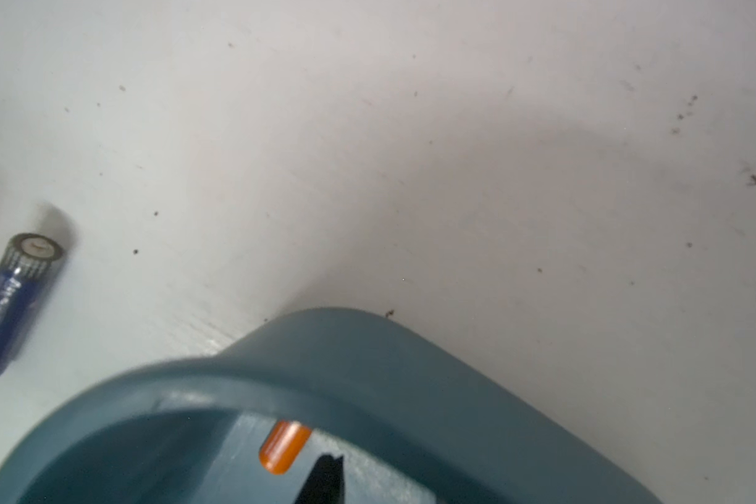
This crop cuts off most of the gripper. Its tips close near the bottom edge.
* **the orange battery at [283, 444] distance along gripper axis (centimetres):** 2.1
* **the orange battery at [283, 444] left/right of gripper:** left
